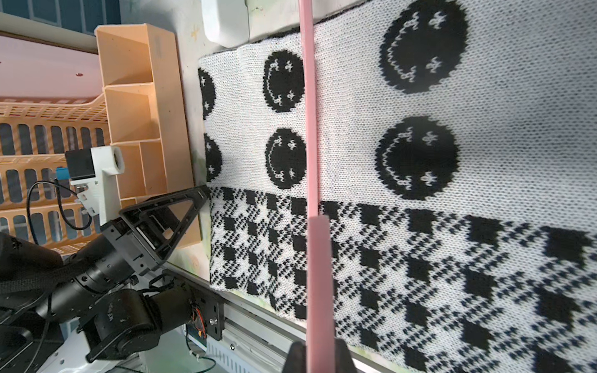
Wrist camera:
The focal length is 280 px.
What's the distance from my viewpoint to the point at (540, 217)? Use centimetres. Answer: Maybe 17.0 centimetres.
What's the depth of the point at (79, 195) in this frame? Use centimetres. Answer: Roughly 30.7 centimetres.
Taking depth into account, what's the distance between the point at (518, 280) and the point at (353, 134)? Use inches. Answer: 6.2 inches
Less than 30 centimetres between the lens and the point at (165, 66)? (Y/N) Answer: N
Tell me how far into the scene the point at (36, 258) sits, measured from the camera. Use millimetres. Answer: Somewhere near 293 millimetres.
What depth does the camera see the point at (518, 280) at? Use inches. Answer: Around 7.1 inches.
